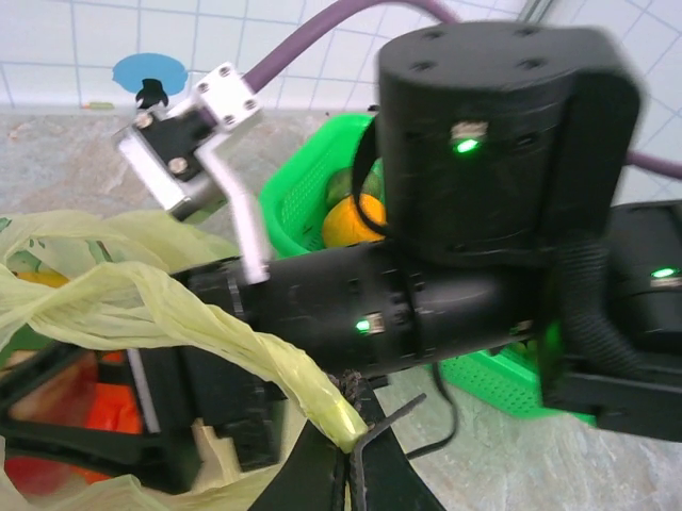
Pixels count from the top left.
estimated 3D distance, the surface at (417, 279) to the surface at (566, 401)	65 mm
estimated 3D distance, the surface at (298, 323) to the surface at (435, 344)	50 mm
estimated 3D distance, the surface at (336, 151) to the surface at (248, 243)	355 mm
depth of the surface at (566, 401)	140 mm
